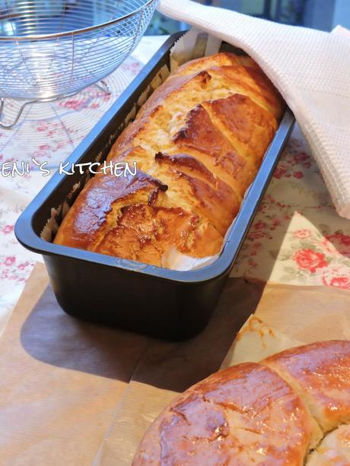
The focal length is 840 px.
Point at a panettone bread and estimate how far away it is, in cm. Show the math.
Location: (179, 165)
Edges: (102, 252), (262, 74)
Size in the image = √((262 − 102)² + (252 − 74)²) = 239 px
Real size ≈ 16.9 cm
Distance = focal length × real size / size in the image = 840 × 16.9 / 239 = 59.4 cm
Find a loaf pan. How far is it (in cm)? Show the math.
Location: (126, 277)
Edges: (117, 325), (179, 33)
Size in the image = √((179 − 117)² + (325 − 33)²) = 299 px
Real size ≈ 19.0 cm
Distance = focal length × real size / size in the image = 840 × 19.0 / 299 = 53.4 cm
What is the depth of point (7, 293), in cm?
59.1
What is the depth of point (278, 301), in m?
0.581
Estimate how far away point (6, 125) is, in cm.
73.4
